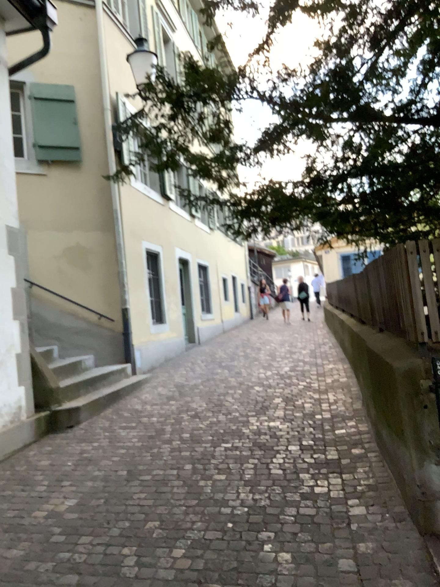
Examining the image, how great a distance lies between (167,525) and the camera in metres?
2.95

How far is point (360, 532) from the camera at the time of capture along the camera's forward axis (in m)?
2.69

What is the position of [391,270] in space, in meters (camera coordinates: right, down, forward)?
(1.05, -0.10, 2.99)

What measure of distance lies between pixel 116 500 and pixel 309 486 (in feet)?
4.31

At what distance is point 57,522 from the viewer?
3.09 meters

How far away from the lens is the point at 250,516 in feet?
9.84

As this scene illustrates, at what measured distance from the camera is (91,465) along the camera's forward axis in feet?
13.1

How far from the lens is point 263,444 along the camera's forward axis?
13.8 ft

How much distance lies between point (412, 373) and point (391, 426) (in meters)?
0.40

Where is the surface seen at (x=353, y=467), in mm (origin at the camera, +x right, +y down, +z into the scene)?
(962, 1297, 3529)

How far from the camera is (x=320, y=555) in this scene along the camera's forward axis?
254 centimetres

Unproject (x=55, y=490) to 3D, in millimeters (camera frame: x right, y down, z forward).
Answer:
(-1186, 1472, 3553)

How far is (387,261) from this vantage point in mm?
2980

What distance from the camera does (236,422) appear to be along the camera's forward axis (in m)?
4.91

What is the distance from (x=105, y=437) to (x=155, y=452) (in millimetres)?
677
